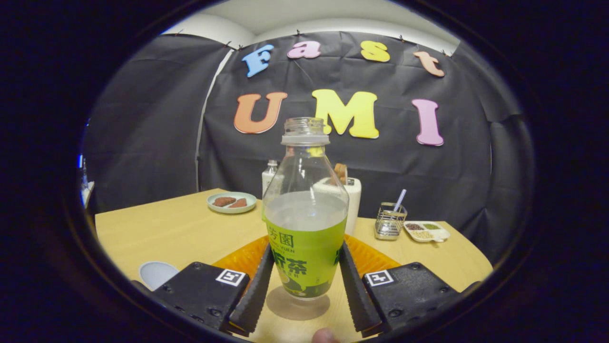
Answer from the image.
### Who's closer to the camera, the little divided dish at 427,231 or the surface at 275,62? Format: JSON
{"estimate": "little divided dish at 427,231"}

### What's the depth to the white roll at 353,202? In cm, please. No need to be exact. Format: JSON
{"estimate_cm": 37}

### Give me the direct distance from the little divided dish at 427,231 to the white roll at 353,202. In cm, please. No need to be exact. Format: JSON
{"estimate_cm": 30}

